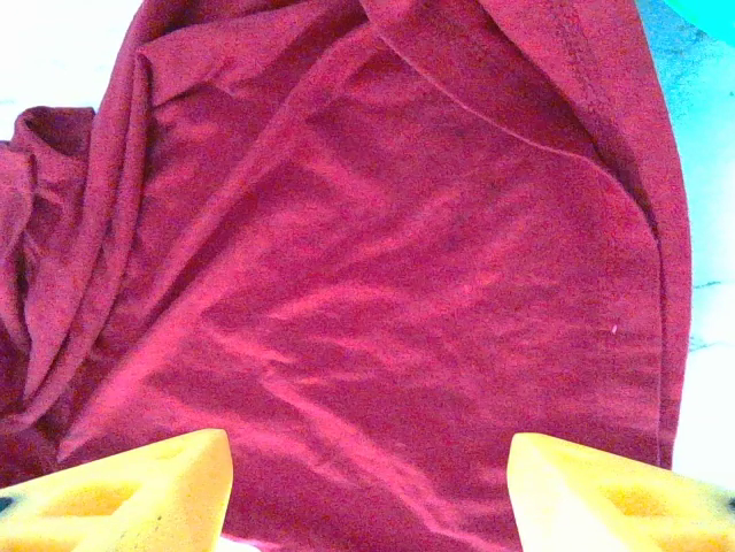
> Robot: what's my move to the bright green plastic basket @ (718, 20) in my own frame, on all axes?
right by 8.0 cm / up by 8.3 cm / forward by 5.1 cm
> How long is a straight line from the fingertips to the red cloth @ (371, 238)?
around 15.7 cm
